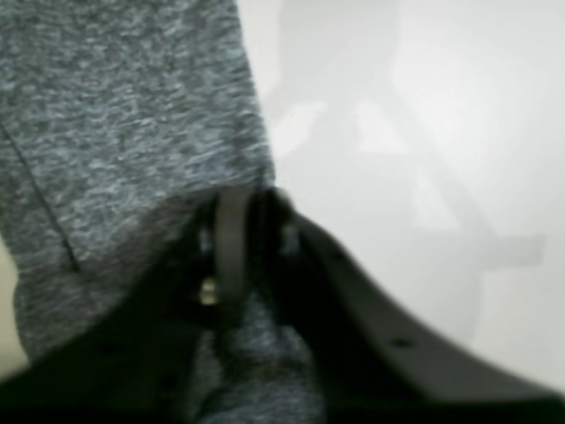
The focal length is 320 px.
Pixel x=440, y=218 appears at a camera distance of 5.5 in.
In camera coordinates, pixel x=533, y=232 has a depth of 5.8 in.
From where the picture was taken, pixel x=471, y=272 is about 5.8 in away.
